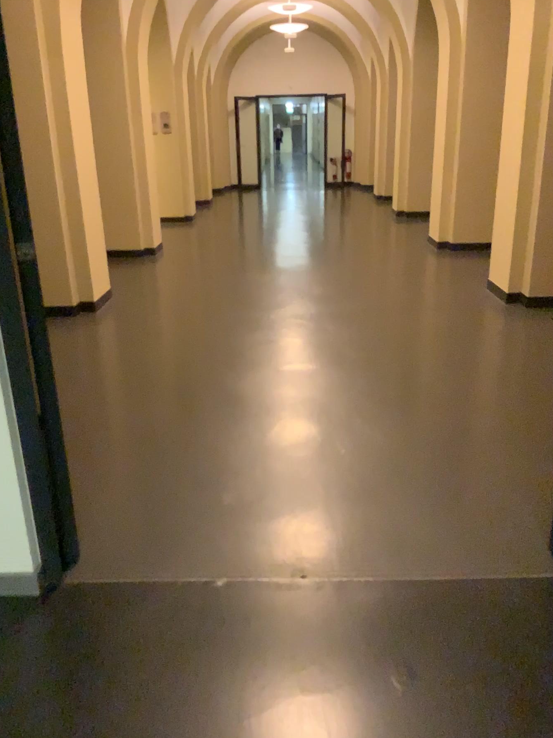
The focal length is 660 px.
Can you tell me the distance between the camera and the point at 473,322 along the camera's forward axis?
4970 millimetres

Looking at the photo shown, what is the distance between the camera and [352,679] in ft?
5.90

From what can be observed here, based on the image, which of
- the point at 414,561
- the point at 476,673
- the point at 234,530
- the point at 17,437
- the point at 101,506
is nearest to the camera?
the point at 476,673

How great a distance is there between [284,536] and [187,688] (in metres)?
0.77

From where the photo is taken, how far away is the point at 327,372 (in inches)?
162

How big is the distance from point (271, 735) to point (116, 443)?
1.89m

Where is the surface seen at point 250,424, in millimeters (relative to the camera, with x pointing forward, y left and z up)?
(3432, 137, -290)

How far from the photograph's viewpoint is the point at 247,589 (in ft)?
7.13

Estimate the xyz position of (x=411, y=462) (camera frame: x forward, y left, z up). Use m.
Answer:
(2.99, -0.61, -0.42)

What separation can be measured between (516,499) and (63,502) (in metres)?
1.73

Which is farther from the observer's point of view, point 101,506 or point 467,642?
point 101,506

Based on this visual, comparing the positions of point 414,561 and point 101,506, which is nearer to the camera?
point 414,561

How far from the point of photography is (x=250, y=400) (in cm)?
373

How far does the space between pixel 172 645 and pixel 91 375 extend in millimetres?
2485

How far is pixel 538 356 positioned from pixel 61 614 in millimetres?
3295

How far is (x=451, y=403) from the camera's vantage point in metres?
3.59

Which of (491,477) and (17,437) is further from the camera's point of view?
(491,477)

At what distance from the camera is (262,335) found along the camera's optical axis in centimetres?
480

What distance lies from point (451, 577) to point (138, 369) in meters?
2.59

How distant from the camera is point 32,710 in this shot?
172 cm

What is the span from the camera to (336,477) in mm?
2883

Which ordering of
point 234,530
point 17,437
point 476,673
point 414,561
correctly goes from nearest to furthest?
point 476,673 → point 17,437 → point 414,561 → point 234,530

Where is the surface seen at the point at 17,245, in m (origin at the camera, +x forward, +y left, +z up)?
(1.92, 0.75, 0.36)
